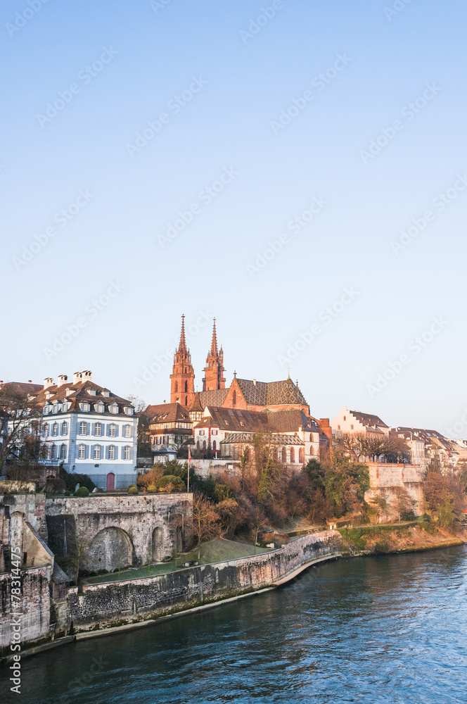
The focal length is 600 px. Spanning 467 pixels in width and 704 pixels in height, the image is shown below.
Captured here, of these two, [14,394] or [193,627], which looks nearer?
[193,627]

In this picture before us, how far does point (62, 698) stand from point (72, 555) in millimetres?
13738

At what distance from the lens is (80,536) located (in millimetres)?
41531

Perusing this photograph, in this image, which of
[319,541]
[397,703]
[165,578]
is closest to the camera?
[397,703]

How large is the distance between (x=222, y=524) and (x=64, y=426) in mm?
17912

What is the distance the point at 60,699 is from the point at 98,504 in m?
17.0

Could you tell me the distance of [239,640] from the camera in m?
35.4

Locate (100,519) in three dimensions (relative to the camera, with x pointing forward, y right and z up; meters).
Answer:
(43.25, -9.64, -12.08)

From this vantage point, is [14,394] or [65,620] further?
[14,394]

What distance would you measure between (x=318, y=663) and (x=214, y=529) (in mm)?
19757

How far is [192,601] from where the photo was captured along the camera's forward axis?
41.6m

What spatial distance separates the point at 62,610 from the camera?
3450cm

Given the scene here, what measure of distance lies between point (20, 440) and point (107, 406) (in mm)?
9314

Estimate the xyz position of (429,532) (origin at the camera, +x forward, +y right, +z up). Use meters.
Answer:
(78.62, 25.75, -23.71)

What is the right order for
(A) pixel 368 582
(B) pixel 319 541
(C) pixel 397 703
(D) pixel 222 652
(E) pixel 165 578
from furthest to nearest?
(B) pixel 319 541, (A) pixel 368 582, (E) pixel 165 578, (D) pixel 222 652, (C) pixel 397 703

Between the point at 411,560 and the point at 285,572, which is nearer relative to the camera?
the point at 285,572

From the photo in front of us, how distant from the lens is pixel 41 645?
107ft

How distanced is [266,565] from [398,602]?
35.5 ft

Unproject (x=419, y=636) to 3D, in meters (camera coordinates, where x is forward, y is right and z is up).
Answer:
(36.97, 11.50, -17.54)

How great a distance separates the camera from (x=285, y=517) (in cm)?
6894

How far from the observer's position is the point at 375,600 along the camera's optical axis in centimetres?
4531

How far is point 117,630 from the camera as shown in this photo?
36.1 m

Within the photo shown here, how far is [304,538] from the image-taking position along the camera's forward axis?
199 ft
